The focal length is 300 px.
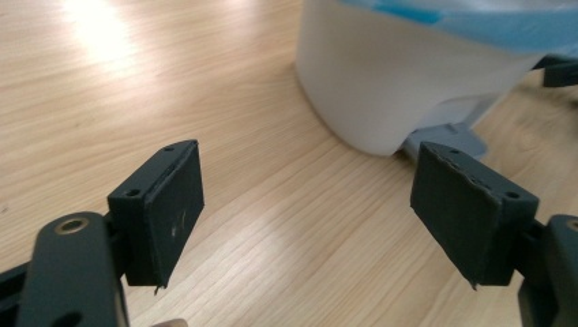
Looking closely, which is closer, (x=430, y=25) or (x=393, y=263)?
(x=430, y=25)

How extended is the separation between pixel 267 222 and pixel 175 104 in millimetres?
141

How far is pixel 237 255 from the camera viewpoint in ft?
0.62

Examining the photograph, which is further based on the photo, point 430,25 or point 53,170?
point 53,170

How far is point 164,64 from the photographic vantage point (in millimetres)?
297

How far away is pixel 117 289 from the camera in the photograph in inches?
2.11

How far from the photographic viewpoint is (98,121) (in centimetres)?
23.9

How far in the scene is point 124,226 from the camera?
71mm

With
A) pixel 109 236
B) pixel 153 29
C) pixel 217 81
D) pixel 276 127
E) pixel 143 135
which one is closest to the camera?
pixel 109 236

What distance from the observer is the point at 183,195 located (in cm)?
9.1

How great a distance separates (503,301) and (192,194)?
0.22m

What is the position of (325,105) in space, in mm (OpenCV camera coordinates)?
(34, -52, 267)

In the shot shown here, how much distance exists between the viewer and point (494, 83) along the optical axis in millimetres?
209

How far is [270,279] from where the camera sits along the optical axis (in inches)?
7.21

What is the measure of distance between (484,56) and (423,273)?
14.5 cm

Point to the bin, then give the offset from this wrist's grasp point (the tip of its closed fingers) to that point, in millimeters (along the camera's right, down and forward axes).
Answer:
[402, 75], offset (66, -65, 84)

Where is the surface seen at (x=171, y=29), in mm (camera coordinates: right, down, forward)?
(-135, -155, 341)

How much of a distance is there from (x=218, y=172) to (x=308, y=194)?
0.233 feet
